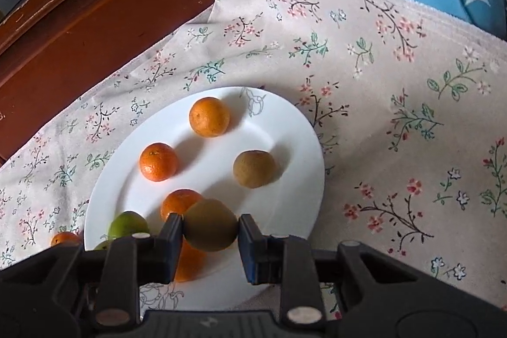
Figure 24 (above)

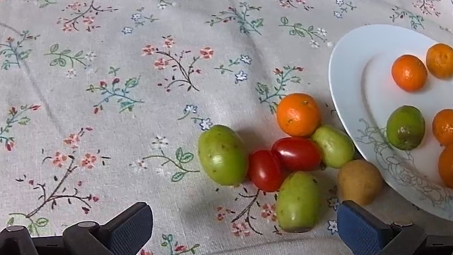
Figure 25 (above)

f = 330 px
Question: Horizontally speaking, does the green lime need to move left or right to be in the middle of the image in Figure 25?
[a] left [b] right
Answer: a

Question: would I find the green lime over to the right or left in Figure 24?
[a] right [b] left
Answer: b

